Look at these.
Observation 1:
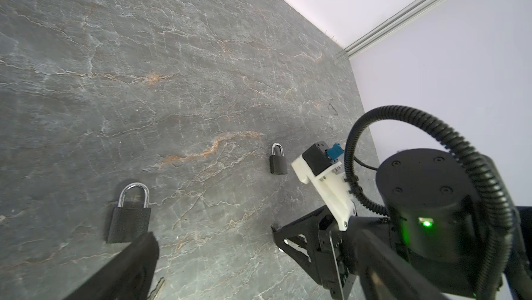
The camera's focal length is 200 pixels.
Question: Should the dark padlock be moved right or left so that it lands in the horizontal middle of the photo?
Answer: right

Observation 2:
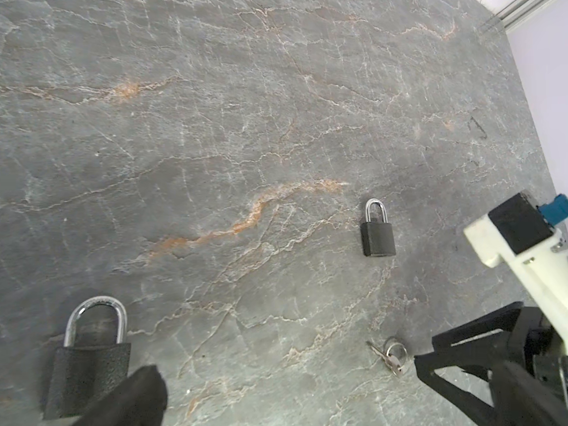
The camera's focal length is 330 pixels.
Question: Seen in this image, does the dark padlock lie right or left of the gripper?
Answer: right

